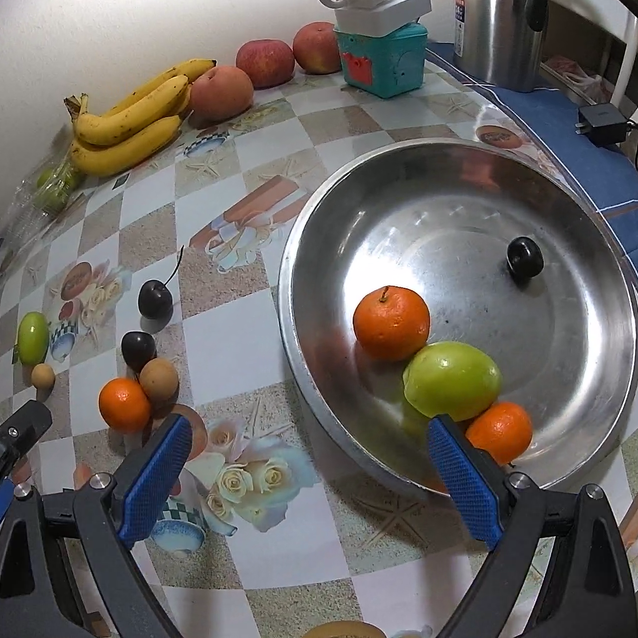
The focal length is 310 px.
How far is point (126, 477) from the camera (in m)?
0.068
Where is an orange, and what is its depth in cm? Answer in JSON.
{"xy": [392, 317], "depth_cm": 13.8}
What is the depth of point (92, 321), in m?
0.220
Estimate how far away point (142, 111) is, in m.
0.238
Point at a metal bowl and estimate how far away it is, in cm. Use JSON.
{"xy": [426, 215], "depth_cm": 18.9}
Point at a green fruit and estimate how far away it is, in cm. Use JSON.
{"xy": [451, 377], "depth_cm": 12.3}
